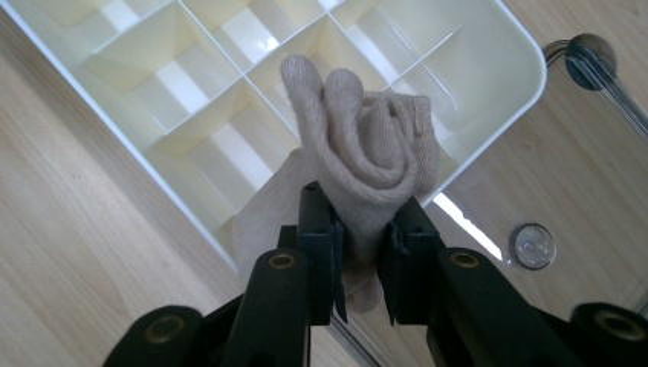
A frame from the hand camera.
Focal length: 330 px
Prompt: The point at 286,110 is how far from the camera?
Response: 234 mm

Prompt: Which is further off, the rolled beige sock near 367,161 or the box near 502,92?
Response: the box

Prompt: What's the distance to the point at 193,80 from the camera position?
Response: 228 mm

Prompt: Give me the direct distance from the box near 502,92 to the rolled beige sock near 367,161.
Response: 174 mm

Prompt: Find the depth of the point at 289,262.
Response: 71 mm

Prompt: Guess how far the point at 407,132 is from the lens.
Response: 87 mm

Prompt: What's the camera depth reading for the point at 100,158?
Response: 218 mm

